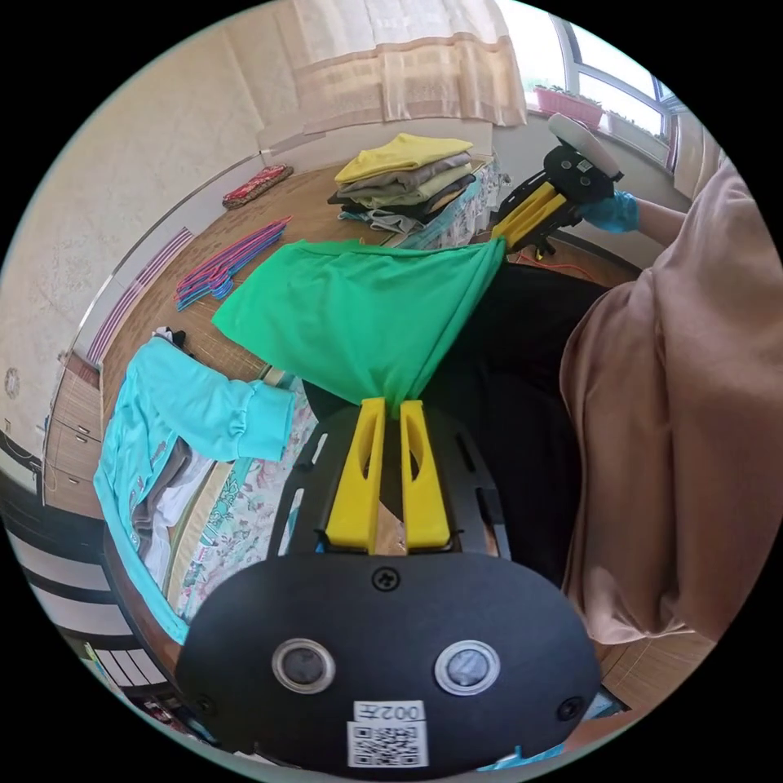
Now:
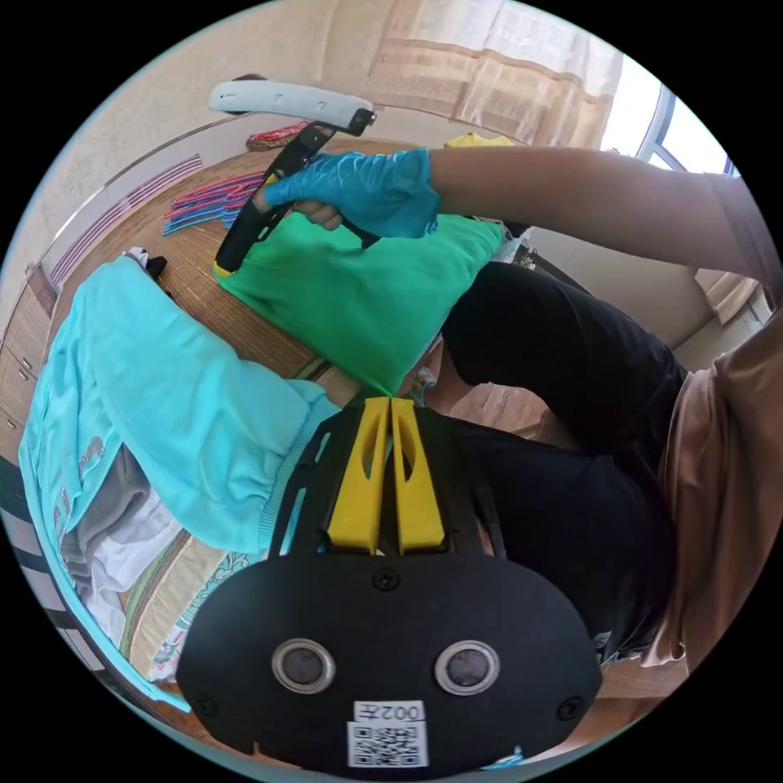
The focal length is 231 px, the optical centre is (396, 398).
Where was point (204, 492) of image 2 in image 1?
[212, 443]
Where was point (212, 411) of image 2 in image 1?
[216, 408]
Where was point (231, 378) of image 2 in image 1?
[222, 391]
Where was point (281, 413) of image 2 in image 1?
[240, 400]
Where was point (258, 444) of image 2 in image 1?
[232, 416]
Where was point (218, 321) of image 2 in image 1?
[220, 364]
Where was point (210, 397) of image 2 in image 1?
[215, 402]
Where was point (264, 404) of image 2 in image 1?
[234, 398]
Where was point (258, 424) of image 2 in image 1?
[232, 408]
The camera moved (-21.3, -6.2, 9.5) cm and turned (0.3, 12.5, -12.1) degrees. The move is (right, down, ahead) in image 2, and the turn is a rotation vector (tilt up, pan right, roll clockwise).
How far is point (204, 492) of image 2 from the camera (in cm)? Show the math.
Match in image 1: (212, 443)
Lens distortion: too large to triangulate
Estimated depth ≈ 12.2 cm
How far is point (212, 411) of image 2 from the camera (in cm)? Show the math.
Match in image 1: (216, 408)
Lens distortion: too large to triangulate
Estimated depth ≈ 15.0 cm
